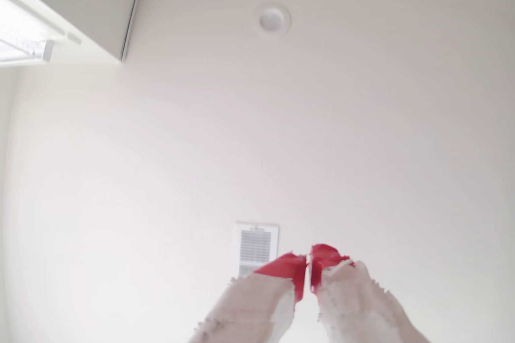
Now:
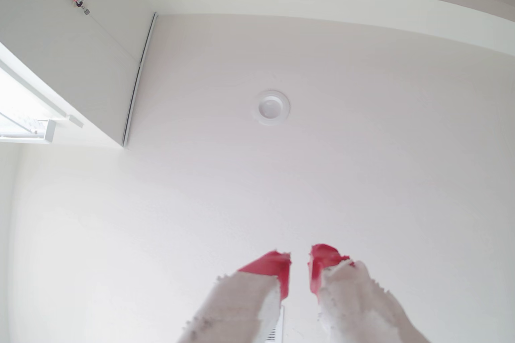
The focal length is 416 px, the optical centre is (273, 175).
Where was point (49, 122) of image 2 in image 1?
[47, 42]
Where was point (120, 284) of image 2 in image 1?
[115, 200]
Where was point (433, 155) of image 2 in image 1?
[435, 78]
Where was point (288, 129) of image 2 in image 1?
[289, 42]
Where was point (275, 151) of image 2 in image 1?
[275, 64]
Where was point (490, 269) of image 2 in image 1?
[488, 200]
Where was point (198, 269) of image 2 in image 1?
[194, 182]
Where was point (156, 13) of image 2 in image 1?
out of view
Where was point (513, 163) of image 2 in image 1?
[514, 97]
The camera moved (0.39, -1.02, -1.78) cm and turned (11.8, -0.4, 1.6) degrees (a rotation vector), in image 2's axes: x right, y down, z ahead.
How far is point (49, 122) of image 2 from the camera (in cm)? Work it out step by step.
In image 1: (47, 42)
Lens distortion: too large to triangulate
Depth by eye ≈ 150.6 cm
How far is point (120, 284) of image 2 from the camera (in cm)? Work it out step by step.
In image 1: (115, 200)
Lens distortion: too large to triangulate
Depth by eye ≈ 161.5 cm
